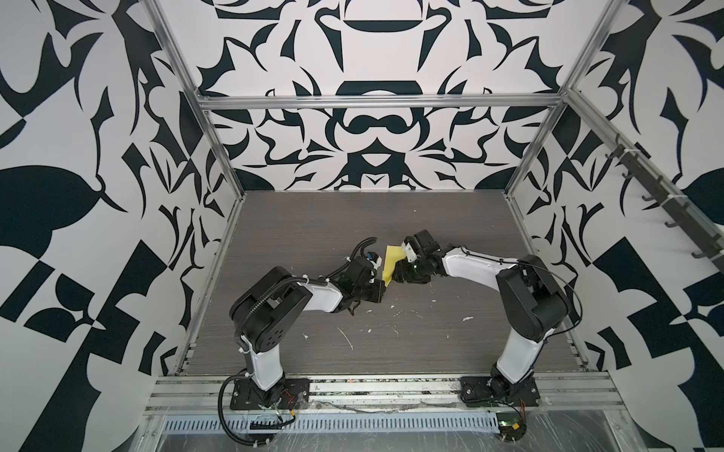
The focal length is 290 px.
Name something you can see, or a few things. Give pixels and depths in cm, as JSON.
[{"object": "aluminium front rail frame", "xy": [572, 393], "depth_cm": 76.9}, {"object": "white slotted cable duct", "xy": [302, 422], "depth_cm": 71.7}]
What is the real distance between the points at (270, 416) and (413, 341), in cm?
42.8
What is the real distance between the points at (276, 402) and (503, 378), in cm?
55.7
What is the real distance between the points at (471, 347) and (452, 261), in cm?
34.0
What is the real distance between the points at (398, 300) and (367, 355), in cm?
19.6
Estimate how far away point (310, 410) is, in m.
0.73
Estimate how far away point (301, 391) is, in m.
0.75
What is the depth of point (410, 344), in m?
0.85
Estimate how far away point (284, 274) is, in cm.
53.8
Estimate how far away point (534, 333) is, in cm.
48.8
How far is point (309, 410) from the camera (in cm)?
73.0
